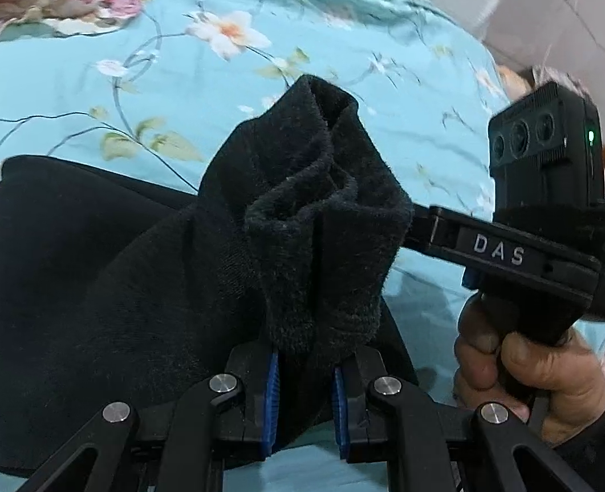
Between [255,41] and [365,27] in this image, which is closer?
[255,41]

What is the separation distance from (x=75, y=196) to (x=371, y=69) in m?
0.417

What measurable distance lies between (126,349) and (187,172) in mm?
166

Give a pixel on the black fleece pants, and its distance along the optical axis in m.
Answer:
[96, 299], 0.127 m

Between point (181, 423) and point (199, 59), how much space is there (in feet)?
1.228

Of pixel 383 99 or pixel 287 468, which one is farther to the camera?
pixel 383 99

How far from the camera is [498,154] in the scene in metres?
0.191

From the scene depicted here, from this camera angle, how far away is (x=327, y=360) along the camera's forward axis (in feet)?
0.302

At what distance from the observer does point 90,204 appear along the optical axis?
0.148 m

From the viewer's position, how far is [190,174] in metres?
0.254

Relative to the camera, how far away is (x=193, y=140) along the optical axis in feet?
0.900

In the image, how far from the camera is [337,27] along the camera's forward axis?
502mm

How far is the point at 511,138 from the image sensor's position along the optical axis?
175 millimetres

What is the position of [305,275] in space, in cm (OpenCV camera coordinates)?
(0.1, 0.8, 8.8)

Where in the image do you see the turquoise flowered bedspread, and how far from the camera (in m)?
[85, 83], 0.255 m

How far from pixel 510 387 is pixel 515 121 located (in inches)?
5.85

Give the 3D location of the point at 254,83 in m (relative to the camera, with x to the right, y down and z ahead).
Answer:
(-0.053, -0.174, 0.348)

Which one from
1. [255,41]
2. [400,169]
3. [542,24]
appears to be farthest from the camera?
[542,24]

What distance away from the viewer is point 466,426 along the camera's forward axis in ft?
0.225
